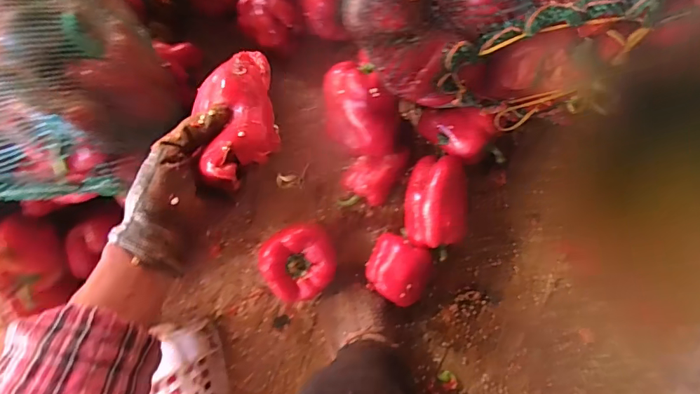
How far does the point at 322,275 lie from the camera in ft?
1.873

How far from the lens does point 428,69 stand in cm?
45.5

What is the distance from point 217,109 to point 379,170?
250 mm

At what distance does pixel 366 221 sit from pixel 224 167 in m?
0.306

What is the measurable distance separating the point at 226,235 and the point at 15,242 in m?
0.260

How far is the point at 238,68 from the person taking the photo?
15.21 inches

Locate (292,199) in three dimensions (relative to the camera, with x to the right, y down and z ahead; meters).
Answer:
(-0.083, 0.004, 0.642)

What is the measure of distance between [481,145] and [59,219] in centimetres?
56.2

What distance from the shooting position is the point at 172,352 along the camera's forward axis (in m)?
0.523

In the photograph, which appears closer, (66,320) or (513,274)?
(66,320)

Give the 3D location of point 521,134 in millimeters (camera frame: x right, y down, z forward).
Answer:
(235, -86, 608)

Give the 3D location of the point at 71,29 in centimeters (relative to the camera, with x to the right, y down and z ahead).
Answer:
(-28.3, -17.0, 45.1)

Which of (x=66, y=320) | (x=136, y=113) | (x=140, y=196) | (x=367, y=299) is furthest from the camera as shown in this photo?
(x=367, y=299)

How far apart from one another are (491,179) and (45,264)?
60.3 centimetres

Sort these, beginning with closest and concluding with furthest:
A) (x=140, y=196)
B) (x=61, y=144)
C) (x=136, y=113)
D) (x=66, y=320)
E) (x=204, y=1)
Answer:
(x=66, y=320) < (x=140, y=196) < (x=61, y=144) < (x=136, y=113) < (x=204, y=1)

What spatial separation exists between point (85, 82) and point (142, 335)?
303mm

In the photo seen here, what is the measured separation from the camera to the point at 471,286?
1.980 feet

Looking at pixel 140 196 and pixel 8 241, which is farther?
pixel 8 241

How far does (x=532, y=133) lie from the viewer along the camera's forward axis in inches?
23.69

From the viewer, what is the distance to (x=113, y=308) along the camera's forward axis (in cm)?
29.8

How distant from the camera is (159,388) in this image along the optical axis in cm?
48.5

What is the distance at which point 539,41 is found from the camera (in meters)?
0.456

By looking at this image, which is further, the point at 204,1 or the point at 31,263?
the point at 204,1
